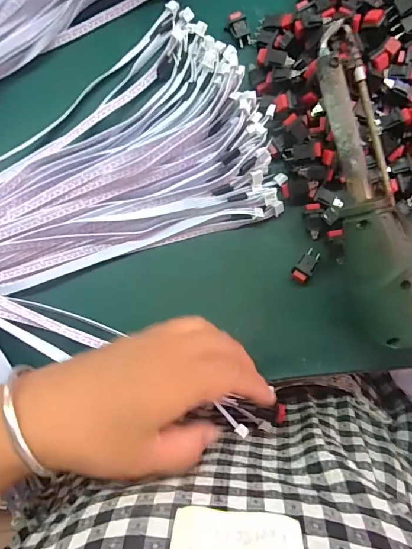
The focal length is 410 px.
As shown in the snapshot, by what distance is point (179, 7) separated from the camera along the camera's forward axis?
325 mm

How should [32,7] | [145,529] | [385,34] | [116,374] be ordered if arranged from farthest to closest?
[32,7], [385,34], [116,374], [145,529]

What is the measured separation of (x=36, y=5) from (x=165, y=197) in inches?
7.60

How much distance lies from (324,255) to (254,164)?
0.083m

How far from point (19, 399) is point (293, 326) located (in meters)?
0.185

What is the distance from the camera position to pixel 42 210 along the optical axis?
293mm

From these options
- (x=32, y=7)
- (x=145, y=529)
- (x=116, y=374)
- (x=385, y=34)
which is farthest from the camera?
(x=32, y=7)

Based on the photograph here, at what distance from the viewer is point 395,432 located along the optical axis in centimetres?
34.9

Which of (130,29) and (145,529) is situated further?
(130,29)

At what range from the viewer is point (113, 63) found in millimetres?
331

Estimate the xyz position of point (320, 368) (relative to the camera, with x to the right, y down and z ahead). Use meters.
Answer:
(0.082, 0.067, 0.290)

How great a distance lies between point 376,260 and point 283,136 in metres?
0.124

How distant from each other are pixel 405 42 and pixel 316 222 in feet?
0.463

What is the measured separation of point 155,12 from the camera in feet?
1.076

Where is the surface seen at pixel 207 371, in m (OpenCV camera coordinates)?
(0.001, 0.053, 0.224)

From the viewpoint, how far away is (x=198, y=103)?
29.7 cm

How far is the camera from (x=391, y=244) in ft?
0.731

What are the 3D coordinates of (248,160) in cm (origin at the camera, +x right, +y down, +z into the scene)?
(2.9, -7.9, 28.0)

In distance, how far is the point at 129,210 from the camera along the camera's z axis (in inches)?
11.76

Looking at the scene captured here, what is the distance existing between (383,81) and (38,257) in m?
0.283

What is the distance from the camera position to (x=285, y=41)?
30.2cm

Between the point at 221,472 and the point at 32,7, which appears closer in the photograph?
the point at 221,472

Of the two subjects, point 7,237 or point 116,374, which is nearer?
point 116,374
